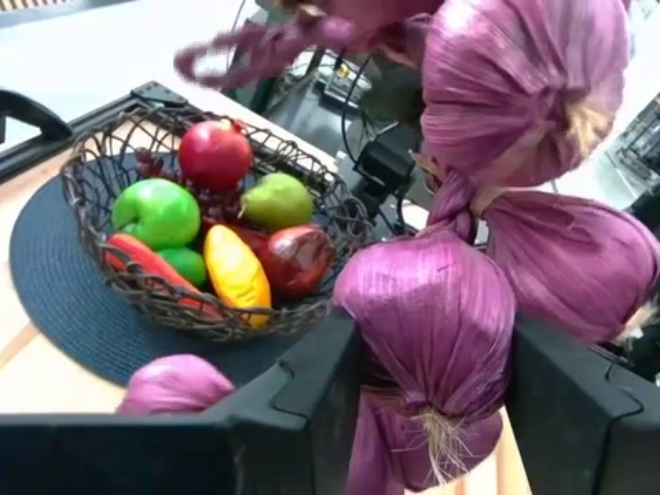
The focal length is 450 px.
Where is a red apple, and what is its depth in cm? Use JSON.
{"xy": [215, 146], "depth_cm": 49.4}
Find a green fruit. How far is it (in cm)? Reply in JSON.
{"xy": [156, 211], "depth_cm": 43.4}
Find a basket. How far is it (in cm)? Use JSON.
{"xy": [150, 128], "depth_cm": 62.9}
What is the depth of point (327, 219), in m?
0.588
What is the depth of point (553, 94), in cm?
9.8
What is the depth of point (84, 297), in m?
0.416
